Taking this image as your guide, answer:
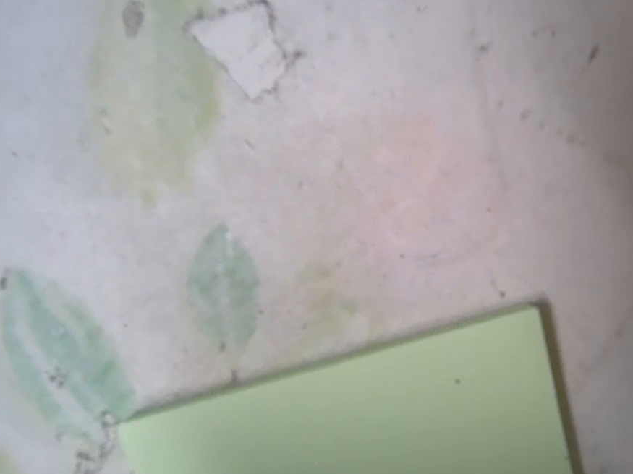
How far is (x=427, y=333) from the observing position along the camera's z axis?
85mm

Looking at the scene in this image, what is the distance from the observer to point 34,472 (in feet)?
0.326

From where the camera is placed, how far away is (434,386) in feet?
0.278

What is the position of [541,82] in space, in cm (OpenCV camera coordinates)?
(3.8, -2.4, 8.1)

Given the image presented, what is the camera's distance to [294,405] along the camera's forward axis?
90 mm

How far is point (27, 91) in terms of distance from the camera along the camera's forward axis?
0.097m

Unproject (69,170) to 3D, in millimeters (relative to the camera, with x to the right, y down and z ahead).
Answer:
(-43, -10, 96)

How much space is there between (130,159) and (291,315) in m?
0.038

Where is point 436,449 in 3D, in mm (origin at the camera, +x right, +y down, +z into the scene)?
(23, 37, 85)

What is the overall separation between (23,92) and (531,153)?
0.089 metres

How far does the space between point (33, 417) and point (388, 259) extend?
0.242ft

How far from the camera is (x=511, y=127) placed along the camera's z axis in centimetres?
8.2

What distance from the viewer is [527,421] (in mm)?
81

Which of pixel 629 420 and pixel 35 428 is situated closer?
pixel 629 420

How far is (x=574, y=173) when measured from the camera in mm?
80

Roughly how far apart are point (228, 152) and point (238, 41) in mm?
17

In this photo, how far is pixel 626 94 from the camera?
79 mm

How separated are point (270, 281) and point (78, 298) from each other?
0.036 meters

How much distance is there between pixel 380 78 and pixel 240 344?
5.0 cm
